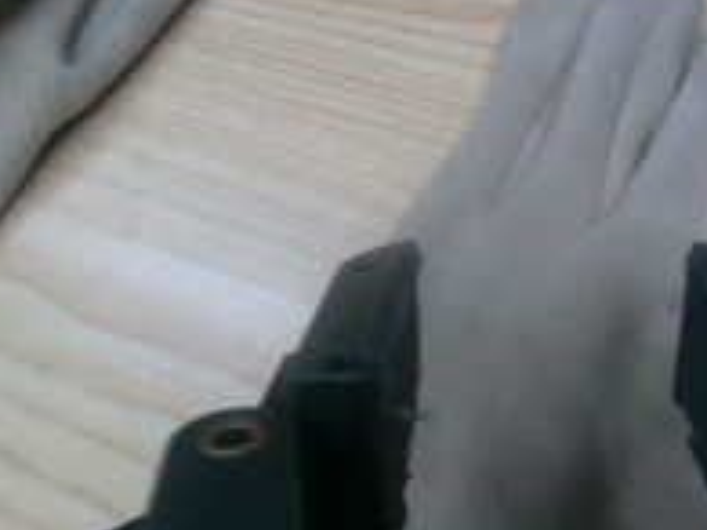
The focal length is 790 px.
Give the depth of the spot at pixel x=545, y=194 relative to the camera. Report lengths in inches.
6.2 inches
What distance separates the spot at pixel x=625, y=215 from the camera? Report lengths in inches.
6.0 inches
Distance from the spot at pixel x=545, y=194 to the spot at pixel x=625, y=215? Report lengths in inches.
0.7 inches
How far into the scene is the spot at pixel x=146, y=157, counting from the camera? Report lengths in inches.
7.3 inches
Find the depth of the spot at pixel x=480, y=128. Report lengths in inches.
6.7 inches
